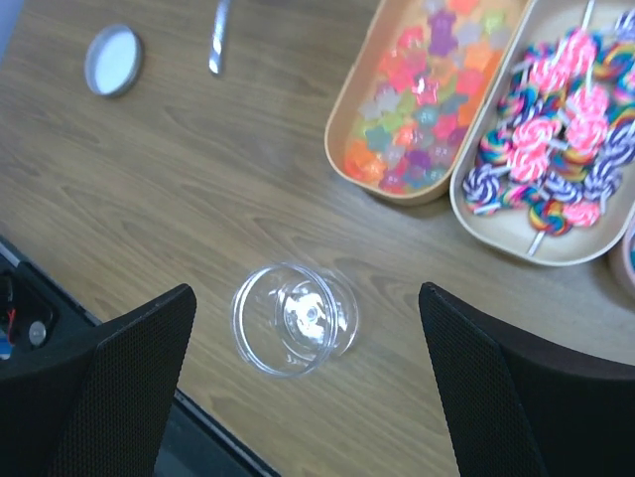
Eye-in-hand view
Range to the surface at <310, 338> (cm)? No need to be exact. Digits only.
33
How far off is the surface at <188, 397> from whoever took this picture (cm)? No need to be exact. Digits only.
38
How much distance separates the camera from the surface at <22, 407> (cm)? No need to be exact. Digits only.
6
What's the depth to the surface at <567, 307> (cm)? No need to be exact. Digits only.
26
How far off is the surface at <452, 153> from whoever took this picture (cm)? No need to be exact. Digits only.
29
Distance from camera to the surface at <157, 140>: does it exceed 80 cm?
no
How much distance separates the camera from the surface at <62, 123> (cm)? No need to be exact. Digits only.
50
